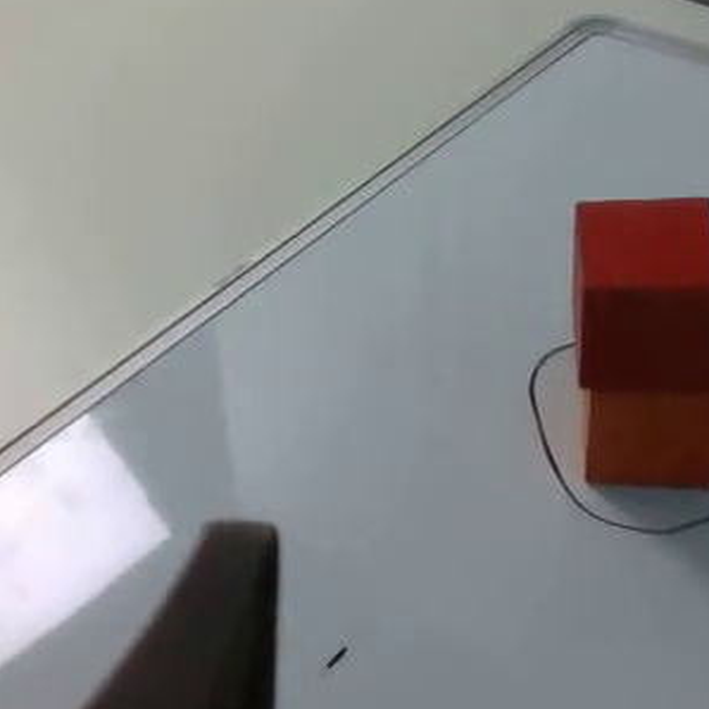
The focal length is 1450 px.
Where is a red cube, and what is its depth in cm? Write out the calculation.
Position in the image: (653, 279)
Opposite edges: (650, 201), (650, 391)
Apparent span = 391 - 201 = 190 px
Real span: about 6.8 cm
Distance = focal length * real span / apparent span = 1450 * 6.8 / 190 = 51.9 cm
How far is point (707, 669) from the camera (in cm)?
48.2
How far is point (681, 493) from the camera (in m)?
0.541
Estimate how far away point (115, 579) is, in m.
0.535
